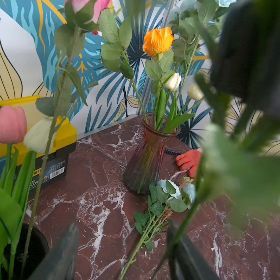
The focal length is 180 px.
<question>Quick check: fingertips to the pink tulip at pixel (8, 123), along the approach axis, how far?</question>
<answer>Roughly 125 millimetres ahead of the tips.</answer>
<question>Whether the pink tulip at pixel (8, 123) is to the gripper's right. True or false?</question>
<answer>false</answer>
